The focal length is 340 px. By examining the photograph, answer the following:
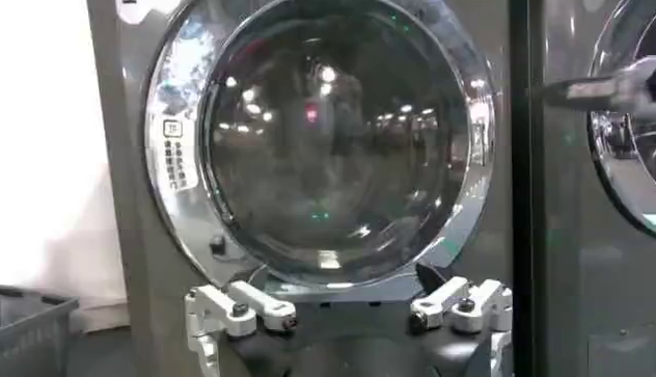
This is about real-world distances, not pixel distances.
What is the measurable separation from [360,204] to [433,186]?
0.130 metres

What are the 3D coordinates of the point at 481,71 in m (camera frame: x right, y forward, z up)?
(0.250, 0.557, 0.191)

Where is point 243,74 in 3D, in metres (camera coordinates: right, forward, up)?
(-0.129, 0.522, 0.175)

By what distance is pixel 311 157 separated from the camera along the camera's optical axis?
0.582 metres

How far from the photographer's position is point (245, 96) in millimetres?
540

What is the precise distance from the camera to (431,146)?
59.4cm

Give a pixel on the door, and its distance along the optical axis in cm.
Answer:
[319,131], 57.6 cm

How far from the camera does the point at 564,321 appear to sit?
2.169 feet

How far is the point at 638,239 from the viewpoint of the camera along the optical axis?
26.70 inches

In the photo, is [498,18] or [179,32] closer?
[179,32]

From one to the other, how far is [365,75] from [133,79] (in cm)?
35.3

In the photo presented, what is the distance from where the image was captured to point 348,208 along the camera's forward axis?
0.609 meters

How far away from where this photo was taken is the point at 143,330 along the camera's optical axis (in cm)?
51.5

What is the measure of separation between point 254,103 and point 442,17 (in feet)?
1.075

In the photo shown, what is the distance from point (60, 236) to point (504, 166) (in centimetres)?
140.9

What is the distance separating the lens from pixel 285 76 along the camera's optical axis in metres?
0.551
